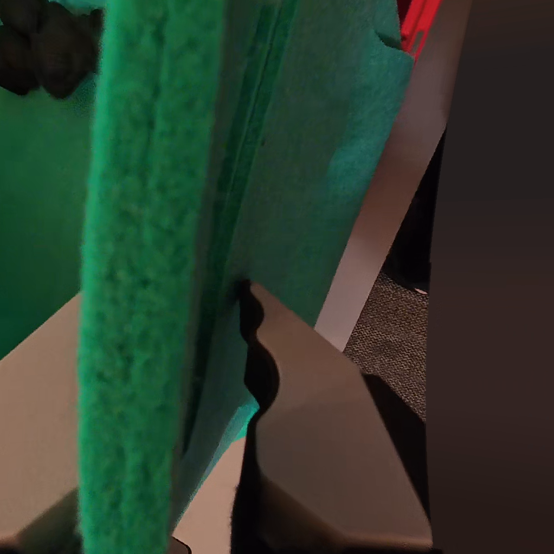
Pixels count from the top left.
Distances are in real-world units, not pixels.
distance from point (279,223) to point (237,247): 3.9 centimetres.
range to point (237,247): 12.0 centimetres.
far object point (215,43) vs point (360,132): Point (360,132).
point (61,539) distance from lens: 5.6 centimetres.
